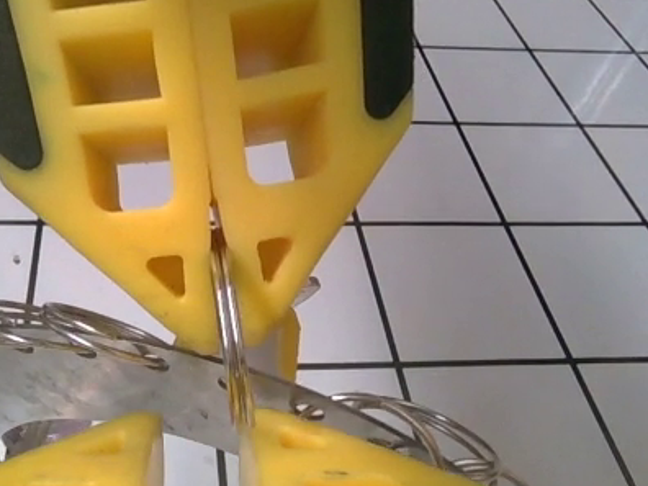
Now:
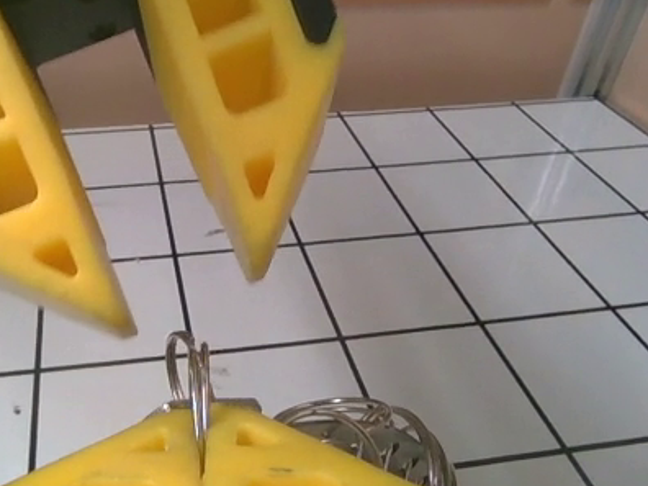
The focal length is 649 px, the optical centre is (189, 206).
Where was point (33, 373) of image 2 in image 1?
[35, 225]
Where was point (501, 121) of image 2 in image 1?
[565, 11]
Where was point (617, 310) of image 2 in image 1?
out of view
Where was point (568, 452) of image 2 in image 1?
[573, 363]
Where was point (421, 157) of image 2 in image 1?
[470, 42]
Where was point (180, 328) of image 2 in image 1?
hidden
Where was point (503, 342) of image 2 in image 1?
[525, 246]
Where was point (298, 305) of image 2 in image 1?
hidden
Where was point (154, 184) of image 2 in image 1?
hidden
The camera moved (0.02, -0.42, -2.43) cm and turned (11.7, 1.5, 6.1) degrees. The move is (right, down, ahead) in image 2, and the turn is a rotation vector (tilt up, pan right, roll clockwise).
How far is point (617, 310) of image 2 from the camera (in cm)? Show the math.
Match in image 1: out of view, so can't triangulate
Estimated depth ~ 45.3 cm
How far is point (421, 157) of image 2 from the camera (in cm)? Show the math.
Match in image 1: (470, 42)
Lens distortion: small
With the camera's turn undone = (470, 42) rotated by (-11.7, -1.5, -6.1) degrees = (430, 152)
Parallax in x = 430 - 421 = 9 px, too small to triangulate
Estimated depth ~ 61.6 cm
